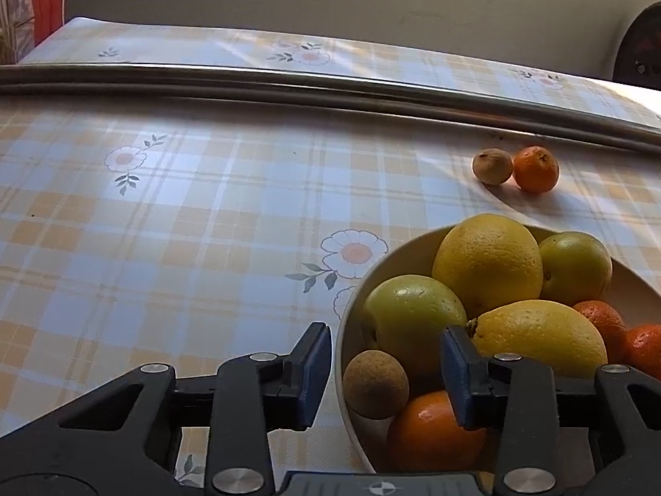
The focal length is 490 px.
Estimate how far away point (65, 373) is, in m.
0.185
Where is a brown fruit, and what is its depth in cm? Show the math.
Location: (377, 383)
Endpoints: (342, 385), (409, 385)
Span in pixels = 409 - 342 = 67 px
True span ≈ 2.5 cm
Distance = focal length × true span / span in pixels = 490 × 2.5 / 67 = 18.3 cm
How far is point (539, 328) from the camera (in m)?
0.181
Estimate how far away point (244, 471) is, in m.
0.061
